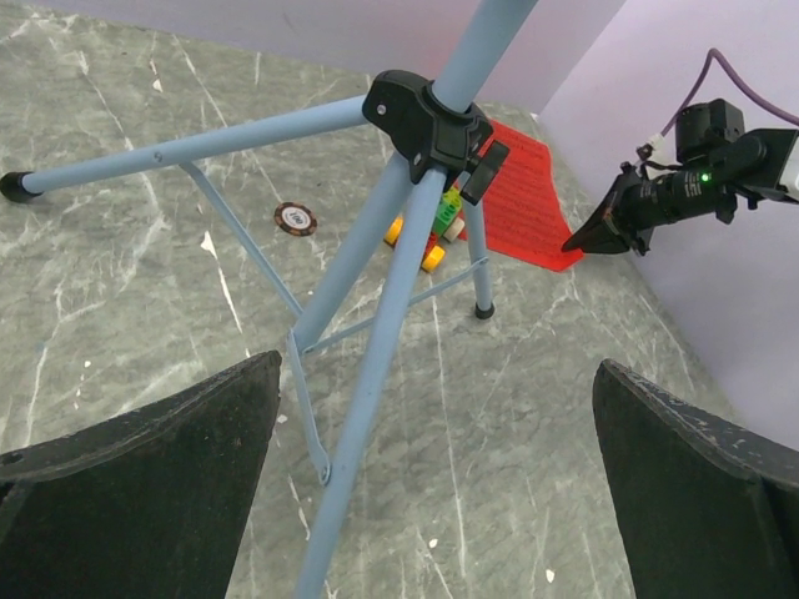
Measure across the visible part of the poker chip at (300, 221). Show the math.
Real span ≈ 3.9 cm
Opposite edges: (276, 209), (315, 229)
Span in the image = √((315 − 276)² + (229 − 209)²) = 44 px
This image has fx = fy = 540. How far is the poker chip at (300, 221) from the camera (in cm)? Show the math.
Distance = focal length × real span ÷ span in the image = 540 × 3.9 ÷ 44 = 47.9 cm
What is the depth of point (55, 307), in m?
0.352
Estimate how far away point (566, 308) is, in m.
0.654
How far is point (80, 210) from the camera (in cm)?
40.0
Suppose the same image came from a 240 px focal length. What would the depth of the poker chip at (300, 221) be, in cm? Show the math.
Distance = focal length × real span ÷ span in the image = 240 × 3.9 ÷ 44 = 21.3 cm
